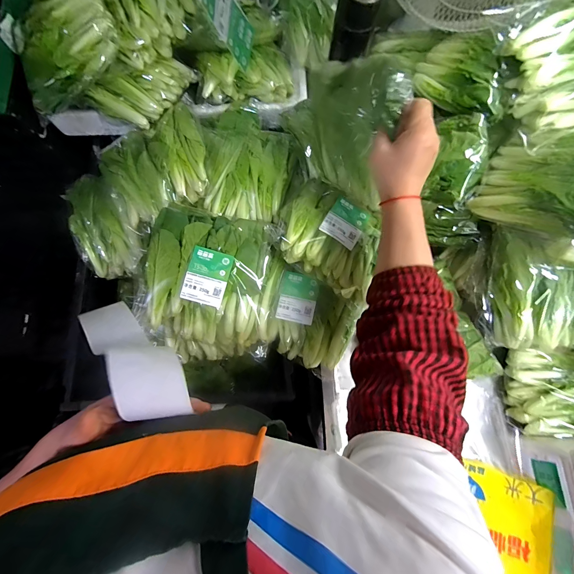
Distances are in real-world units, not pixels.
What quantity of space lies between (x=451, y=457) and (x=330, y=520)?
10.8 cm

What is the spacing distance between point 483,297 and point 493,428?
217mm

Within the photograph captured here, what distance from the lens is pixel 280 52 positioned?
541 millimetres

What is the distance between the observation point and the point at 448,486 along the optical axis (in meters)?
0.184

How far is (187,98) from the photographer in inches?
20.50

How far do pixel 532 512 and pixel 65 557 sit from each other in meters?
0.573

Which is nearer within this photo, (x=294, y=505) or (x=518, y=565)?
(x=294, y=505)

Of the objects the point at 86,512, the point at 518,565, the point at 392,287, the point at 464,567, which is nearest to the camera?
the point at 464,567

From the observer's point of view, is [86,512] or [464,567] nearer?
[464,567]

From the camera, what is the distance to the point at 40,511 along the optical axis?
200 mm

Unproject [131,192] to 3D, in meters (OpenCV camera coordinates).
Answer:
(-0.275, -0.167, 0.489)

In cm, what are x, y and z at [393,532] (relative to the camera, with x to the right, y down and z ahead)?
(6.1, 14.0, 15.8)

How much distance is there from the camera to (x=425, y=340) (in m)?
0.286

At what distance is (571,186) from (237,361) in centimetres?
55.4

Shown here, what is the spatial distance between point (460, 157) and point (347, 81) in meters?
0.208

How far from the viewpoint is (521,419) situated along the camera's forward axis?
452mm

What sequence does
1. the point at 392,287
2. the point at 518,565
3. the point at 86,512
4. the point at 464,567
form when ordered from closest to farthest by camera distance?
the point at 464,567
the point at 86,512
the point at 392,287
the point at 518,565

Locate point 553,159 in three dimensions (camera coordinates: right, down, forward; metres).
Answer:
(0.362, -0.174, 0.375)

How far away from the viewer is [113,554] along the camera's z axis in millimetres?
178

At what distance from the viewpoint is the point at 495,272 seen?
430 mm

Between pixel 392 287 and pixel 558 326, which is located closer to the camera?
pixel 392 287

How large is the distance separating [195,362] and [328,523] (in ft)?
1.219

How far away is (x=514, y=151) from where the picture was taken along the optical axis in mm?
419
